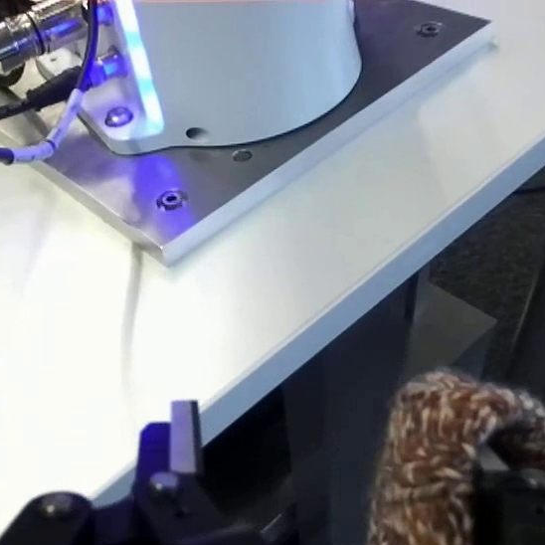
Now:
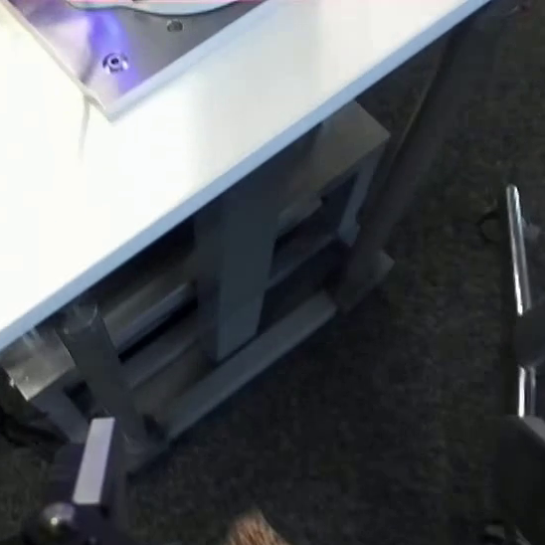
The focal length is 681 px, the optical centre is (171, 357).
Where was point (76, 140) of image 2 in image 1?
[126, 295]
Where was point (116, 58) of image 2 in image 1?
[173, 195]
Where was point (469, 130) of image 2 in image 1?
out of view
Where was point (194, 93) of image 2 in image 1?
[277, 225]
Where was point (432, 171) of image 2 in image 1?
[542, 370]
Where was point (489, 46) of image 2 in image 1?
out of view
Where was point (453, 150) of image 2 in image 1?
out of view
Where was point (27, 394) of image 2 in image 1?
out of view
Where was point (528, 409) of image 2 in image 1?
out of view
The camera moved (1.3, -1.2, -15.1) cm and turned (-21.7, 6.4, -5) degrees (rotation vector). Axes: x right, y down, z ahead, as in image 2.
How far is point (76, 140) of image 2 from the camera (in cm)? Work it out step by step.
In image 1: (126, 295)
Lens distortion: small
Without the rotation = (126, 295) rotated by (21.7, -6.4, 5) degrees = (57, 0)
Disparity in y = 0 - 140 = -140 px
Pixels from centre = 0 - 357 = -357 px
Depth = (focal length · move down - pixels from centre · move ahead) / disparity = (681 · (-1.2) - (-357) · (-15.1)) / (-140) = (-817.2 - 5390.7) / (-140) = -6207.9 / (-140) = 44.3 cm
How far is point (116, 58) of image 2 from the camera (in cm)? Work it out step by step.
In image 1: (173, 195)
Lens distortion: small
Without the rotation = (173, 195) rotated by (21.7, -6.4, 5) degrees = (119, -126)
Disparity in y = -126 - 58 = -184 px
Pixels from centre = -126 - 357 = -483 px
Depth = (focal length · move down - pixels from centre · move ahead) / disparity = (681 · (-1.2) - (-483) · (-15.1)) / (-184) = (-817.2 - 7293.3) / (-184) = -8110.5 / (-184) = 44.1 cm
